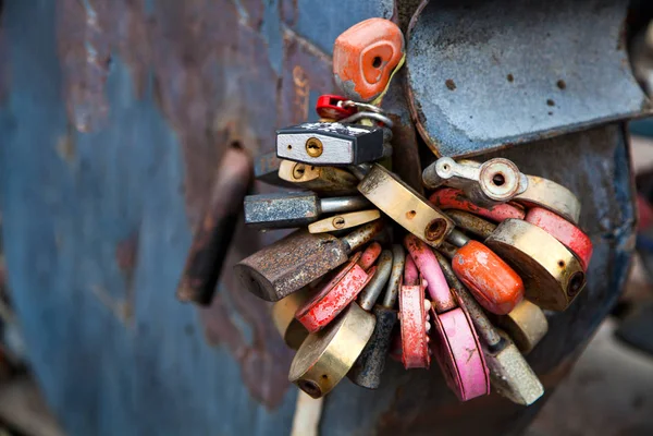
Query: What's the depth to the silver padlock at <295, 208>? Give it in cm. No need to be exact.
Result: That's 50 cm.
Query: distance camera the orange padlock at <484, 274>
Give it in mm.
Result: The camera is 489 mm from the orange padlock at <484, 274>.
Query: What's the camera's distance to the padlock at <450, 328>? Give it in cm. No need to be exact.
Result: Approximately 50 cm.
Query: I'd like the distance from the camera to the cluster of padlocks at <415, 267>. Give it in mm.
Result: 519 mm or so.
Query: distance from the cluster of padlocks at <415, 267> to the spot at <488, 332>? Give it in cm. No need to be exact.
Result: About 4 cm.
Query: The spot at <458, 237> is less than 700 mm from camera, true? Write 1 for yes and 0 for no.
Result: 1
